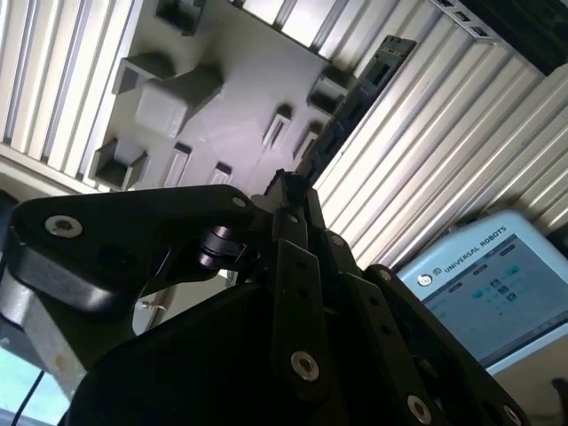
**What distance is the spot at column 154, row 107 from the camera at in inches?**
approx. 8.4 inches

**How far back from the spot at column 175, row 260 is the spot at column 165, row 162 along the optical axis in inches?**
approx. 10.9 inches

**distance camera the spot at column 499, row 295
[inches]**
approx. 16.5 inches

